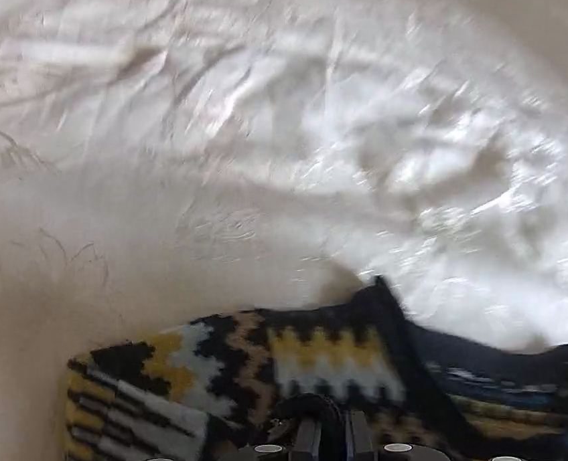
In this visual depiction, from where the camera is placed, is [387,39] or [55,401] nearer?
[55,401]

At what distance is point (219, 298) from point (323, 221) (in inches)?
3.77

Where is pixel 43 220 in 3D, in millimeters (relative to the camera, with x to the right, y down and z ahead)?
(-127, -9, 244)

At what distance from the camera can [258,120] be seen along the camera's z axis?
0.363 metres

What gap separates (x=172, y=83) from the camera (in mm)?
355

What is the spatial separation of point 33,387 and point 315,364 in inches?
5.31

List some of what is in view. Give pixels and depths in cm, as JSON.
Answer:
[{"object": "bed", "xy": [205, 131], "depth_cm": 33.3}, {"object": "knitted sweater vest", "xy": [320, 363], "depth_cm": 24.0}]

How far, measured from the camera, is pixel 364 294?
0.277m

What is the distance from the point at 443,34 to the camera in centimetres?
64.7

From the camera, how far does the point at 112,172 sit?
283 mm

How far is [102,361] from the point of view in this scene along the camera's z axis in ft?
0.653

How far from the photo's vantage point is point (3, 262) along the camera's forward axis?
0.725 feet

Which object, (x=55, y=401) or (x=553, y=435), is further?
(x=553, y=435)

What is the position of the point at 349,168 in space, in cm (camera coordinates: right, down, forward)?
(4.7, -4.6, 36.4)

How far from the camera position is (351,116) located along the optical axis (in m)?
0.412

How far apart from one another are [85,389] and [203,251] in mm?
103

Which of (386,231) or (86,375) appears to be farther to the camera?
(386,231)

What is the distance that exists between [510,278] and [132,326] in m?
0.271
